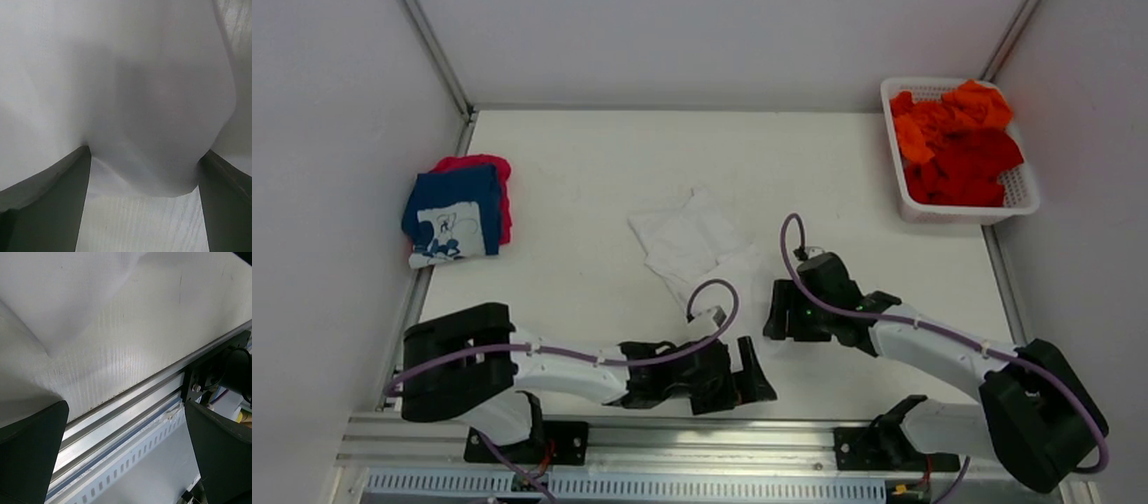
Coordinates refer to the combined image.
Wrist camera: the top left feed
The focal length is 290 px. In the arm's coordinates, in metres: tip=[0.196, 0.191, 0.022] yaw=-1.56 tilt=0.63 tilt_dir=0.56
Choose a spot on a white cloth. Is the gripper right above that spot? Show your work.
White cloth: at (91, 53)
Spot straight below the gripper: (141, 155)
Offset right in the picture ≈ -0.028 m
Offset up in the picture ≈ 0.050 m
Picture right, in the arm's axes = (cos(yaw), sin(yaw)) = (cos(-1.56), sin(-1.56)) = (0.011, -1.000)
Picture up, in the arm's axes = (-sin(yaw), cos(yaw)) = (1.000, 0.011)
Move = offset right × picture right + offset up × picture up = -0.028 × (0.011, -1.000) + 0.050 × (1.000, 0.011) = (0.050, 0.029) m
Goal = tip + move = (0.196, 0.191) + (0.050, 0.029) = (0.246, 0.220) m
Distance to move = √(0.050² + 0.029²) = 0.058 m
Lined up (within 0.02 m)? 0.058 ≥ 0.02, so no
